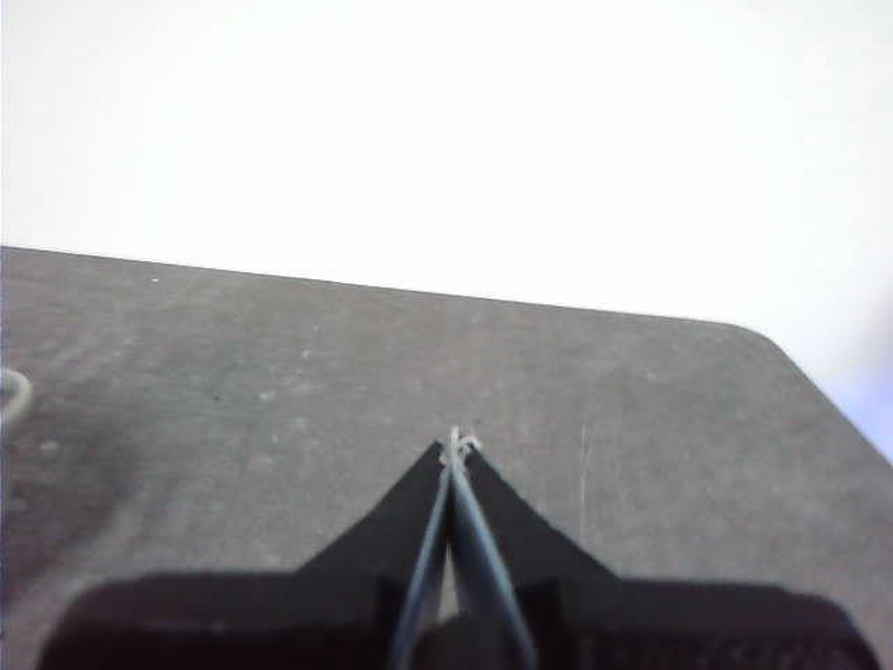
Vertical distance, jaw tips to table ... 22.6 cm.
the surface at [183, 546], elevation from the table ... 0.0 cm.
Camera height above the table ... 30.7 cm.
